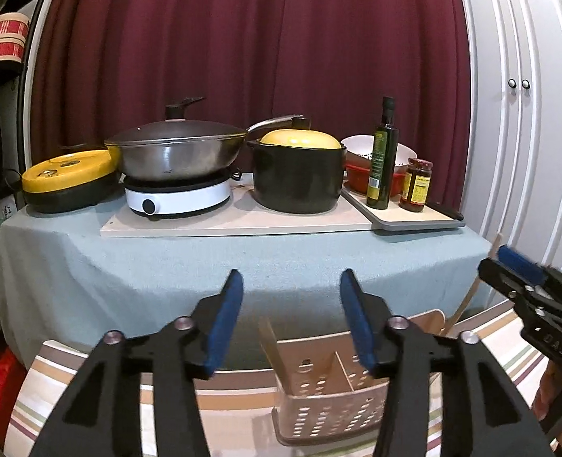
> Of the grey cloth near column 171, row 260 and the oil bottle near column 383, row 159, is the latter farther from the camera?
Yep
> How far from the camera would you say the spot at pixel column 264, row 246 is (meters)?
The spot at pixel column 264, row 246 sits about 0.445m away.
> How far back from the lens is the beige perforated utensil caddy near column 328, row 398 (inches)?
I'd say 6.0in.
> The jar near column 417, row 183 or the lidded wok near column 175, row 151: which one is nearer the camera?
The lidded wok is nearer the lens.
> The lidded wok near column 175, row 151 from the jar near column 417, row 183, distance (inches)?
Looks like 20.7in.
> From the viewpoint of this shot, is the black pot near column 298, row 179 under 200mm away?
Nope
